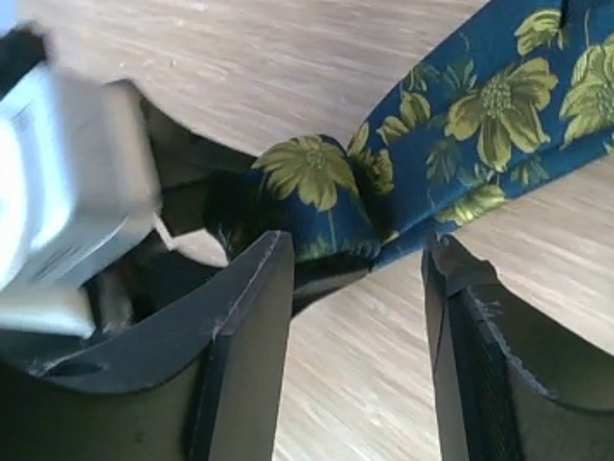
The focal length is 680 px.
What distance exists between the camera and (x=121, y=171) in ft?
0.507

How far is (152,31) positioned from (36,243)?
337 millimetres

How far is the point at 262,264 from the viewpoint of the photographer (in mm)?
124

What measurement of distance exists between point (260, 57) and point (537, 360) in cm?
29.7

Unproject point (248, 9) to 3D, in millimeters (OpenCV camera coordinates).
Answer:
(-32, -119, 359)

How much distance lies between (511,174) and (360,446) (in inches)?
6.24

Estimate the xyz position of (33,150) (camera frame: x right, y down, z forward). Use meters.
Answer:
(-0.057, -0.017, 0.146)

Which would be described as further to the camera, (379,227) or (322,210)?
(379,227)

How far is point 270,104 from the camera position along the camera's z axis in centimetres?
35.1

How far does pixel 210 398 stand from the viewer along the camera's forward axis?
0.244 feet

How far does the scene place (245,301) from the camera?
0.341 feet

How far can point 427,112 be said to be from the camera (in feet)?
0.831

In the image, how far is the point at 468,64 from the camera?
23.5 cm

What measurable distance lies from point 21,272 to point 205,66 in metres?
0.268

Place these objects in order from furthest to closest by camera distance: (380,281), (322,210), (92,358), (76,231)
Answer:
(380,281), (322,210), (76,231), (92,358)

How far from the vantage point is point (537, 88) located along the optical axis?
7.98 inches

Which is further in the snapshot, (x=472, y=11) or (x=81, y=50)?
(x=81, y=50)

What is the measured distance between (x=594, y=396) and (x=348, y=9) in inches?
10.08

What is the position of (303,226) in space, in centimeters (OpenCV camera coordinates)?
(-0.1, -0.2, 25.1)

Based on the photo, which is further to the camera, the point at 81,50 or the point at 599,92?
the point at 81,50

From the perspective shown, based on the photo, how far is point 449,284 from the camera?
0.381 feet

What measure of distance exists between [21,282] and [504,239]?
15.7 cm

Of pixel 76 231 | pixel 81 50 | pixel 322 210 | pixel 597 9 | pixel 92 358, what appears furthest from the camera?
pixel 81 50
